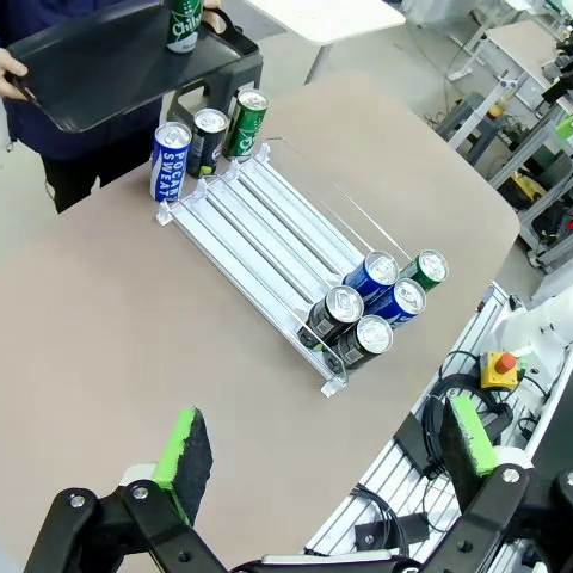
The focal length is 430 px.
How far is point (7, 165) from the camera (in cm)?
152.2
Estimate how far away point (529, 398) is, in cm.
91.0
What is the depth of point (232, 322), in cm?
62.0
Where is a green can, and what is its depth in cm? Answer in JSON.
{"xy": [251, 108], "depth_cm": 63.0}
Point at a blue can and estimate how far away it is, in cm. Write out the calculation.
Pixel: (373, 277)
Edges: (358, 290), (392, 257)
Apparent size = √((392 − 358)² + (290 − 257)²) = 47 px
Physical size ≈ 6.6 cm
Distance = focal length × physical size / apparent size = 430 × 6.6 / 47 = 60.4 cm
